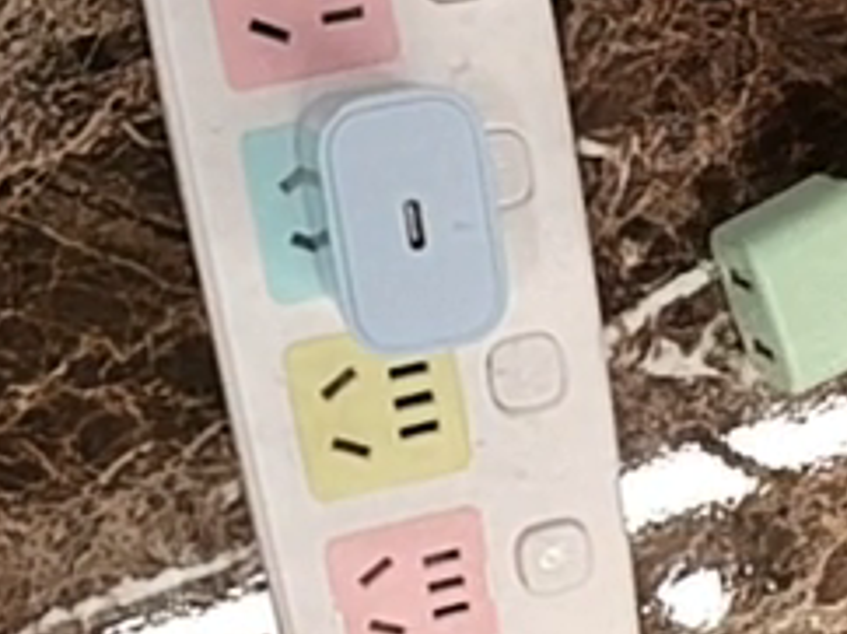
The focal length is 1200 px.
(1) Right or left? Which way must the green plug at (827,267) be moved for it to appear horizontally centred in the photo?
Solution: left
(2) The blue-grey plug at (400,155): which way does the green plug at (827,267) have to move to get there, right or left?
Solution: left
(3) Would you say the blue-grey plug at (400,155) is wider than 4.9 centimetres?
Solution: No
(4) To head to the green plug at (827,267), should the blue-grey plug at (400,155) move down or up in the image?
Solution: down
